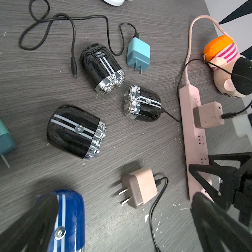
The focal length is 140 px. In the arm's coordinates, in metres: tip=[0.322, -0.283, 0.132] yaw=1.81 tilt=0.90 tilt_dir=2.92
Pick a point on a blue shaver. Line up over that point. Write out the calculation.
Blue shaver: at (69, 217)
Spot straight below the gripper: (81, 185)
Gap right in the picture: about -0.019 m
Gap up in the picture: about -0.025 m
Picture right, in the arm's axes = (cos(yaw), sin(yaw)) = (cos(1.81), sin(1.81)) = (-0.237, 0.972)
Picture up, in the arm's axes = (-sin(yaw), cos(yaw)) = (-0.972, -0.237)
Move = gap right * picture right + gap up * picture up = -0.019 * (-0.237, 0.972) + (-0.025) * (-0.972, -0.237) = (0.029, -0.013) m
New position = tip + move = (0.322, -0.283) + (0.029, -0.013) = (0.351, -0.296) m
Length of the move = sqrt(0.029^2 + (-0.013)^2) = 0.032 m
Lined up before moving (within 0.02 m)? 0.032 >= 0.02, so no
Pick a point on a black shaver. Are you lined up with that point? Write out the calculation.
Black shaver: at (144, 104)
Spot straight below the gripper: (81, 185)
Gap right in the picture: about 0.080 m
Gap up in the picture: about 0.112 m
Picture right, in the arm's axes = (cos(yaw), sin(yaw)) = (cos(1.81), sin(1.81)) = (-0.237, 0.972)
Picture up, in the arm's axes = (-sin(yaw), cos(yaw)) = (-0.972, -0.237)
Move = gap right * picture right + gap up * picture up = 0.080 * (-0.237, 0.972) + 0.112 * (-0.972, -0.237) = (-0.128, 0.051) m
New position = tip + move = (0.322, -0.283) + (-0.128, 0.051) = (0.194, -0.232) m
Length of the move = sqrt((-0.128)^2 + 0.051^2) = 0.138 m
Lined up (within 0.02 m)? 0.138 >= 0.02, so no
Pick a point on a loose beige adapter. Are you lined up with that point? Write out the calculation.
Loose beige adapter: at (139, 188)
Spot straight below the gripper: (81, 185)
Gap right in the picture: about 0.074 m
Gap up in the picture: about -0.004 m
Picture right, in the arm's axes = (cos(yaw), sin(yaw)) = (cos(1.81), sin(1.81)) = (-0.237, 0.972)
Picture up, in the arm's axes = (-sin(yaw), cos(yaw)) = (-0.972, -0.237)
Move = gap right * picture right + gap up * picture up = 0.074 * (-0.237, 0.972) + (-0.004) * (-0.972, -0.237) = (-0.014, 0.073) m
New position = tip + move = (0.322, -0.283) + (-0.014, 0.073) = (0.308, -0.210) m
Length of the move = sqrt((-0.014)^2 + 0.073^2) = 0.074 m
Lined up (within 0.02 m)? 0.074 >= 0.02, so no
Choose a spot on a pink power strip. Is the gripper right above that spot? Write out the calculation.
Pink power strip: at (194, 135)
Spot straight below the gripper: (81, 185)
Gap right in the picture: about 0.213 m
Gap up in the picture: about 0.081 m
Picture right, in the arm's axes = (cos(yaw), sin(yaw)) = (cos(1.81), sin(1.81)) = (-0.237, 0.972)
Picture up, in the arm's axes = (-sin(yaw), cos(yaw)) = (-0.972, -0.237)
Move = gap right * picture right + gap up * picture up = 0.213 * (-0.237, 0.972) + 0.081 * (-0.972, -0.237) = (-0.129, 0.188) m
New position = tip + move = (0.322, -0.283) + (-0.129, 0.188) = (0.193, -0.095) m
Length of the move = sqrt((-0.129)^2 + 0.188^2) = 0.228 m
Lined up (within 0.02 m)? 0.228 >= 0.02, so no
